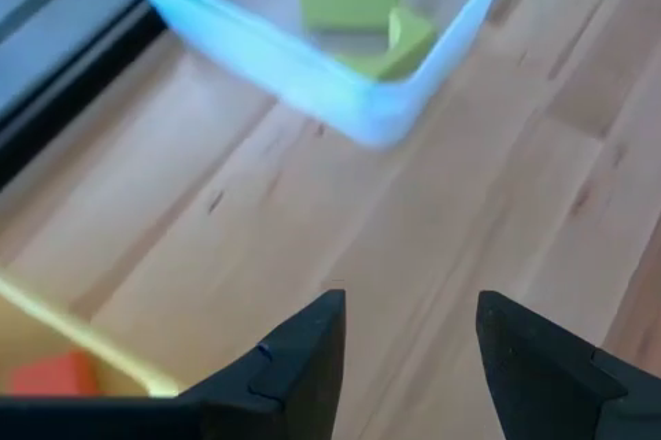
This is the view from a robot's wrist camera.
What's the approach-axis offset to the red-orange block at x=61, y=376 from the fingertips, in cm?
About 6.7 cm

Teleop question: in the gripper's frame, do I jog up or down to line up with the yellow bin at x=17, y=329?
Down

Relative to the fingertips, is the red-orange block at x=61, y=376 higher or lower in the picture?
Lower

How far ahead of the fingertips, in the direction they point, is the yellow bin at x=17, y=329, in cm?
About 9.5 cm

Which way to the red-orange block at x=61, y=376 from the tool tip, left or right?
Left

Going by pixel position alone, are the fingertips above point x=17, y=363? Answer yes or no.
Yes

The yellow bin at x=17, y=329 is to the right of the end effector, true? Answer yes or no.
No

